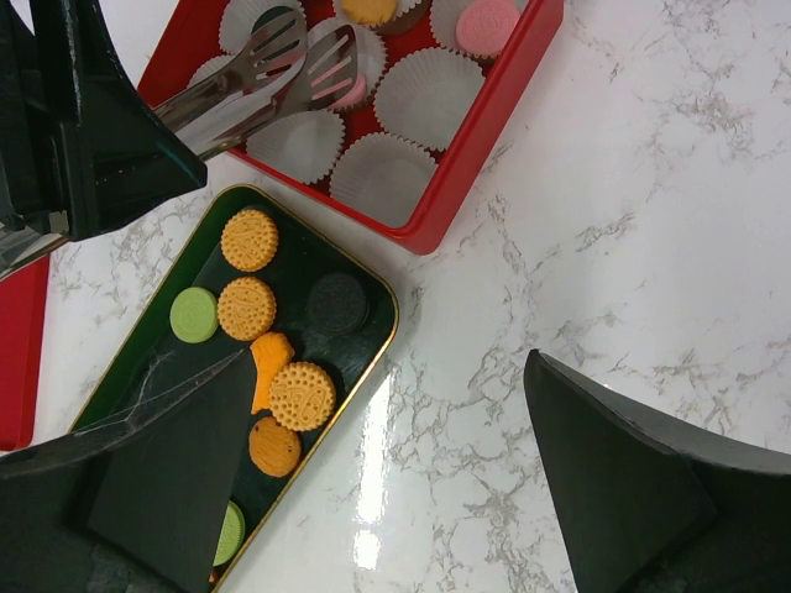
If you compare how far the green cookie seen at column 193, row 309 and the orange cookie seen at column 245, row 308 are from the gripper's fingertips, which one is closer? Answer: The orange cookie
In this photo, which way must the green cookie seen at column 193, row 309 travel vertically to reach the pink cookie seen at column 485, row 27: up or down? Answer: Up
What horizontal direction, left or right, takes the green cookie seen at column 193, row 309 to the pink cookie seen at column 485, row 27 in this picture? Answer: Right
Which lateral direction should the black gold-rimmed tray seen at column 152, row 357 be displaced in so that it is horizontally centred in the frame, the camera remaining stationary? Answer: Right
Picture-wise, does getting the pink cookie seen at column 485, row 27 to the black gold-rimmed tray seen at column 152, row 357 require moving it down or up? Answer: Down
